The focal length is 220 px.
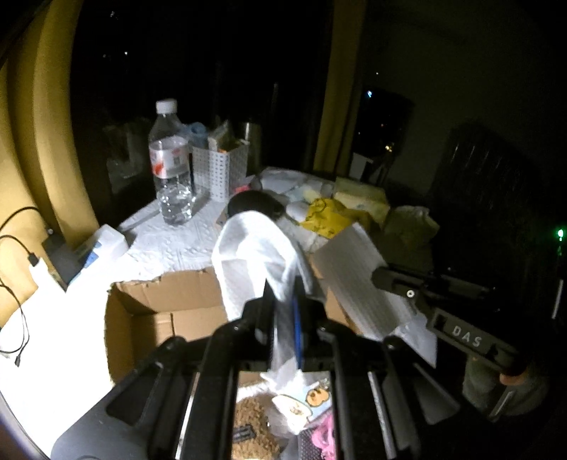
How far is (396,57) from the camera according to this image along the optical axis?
1.245 m

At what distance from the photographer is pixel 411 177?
1807 millimetres

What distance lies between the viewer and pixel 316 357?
0.068 metres

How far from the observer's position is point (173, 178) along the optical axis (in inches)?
12.54

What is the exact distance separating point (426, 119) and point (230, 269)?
6.985 feet

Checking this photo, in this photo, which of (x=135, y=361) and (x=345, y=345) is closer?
(x=345, y=345)

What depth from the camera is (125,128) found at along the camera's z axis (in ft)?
1.276

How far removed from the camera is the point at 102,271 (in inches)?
9.94

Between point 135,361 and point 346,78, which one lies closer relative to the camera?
point 135,361

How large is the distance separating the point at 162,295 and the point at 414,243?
480 millimetres

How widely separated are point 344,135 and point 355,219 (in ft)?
2.027

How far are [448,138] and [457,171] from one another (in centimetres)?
31.8

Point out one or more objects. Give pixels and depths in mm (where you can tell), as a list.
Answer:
- brown plush toy [251,417]
- cardboard box [170,311]: 240 mm
- small printed packet [304,400]: 168 mm

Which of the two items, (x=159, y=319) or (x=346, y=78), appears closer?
(x=159, y=319)

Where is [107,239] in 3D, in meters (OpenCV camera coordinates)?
(-0.295, 0.020, 0.279)

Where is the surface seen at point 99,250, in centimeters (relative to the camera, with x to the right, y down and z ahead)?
(-29.7, 3.6, 25.9)

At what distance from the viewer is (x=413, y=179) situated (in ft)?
5.938

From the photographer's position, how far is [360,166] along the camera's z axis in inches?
42.38
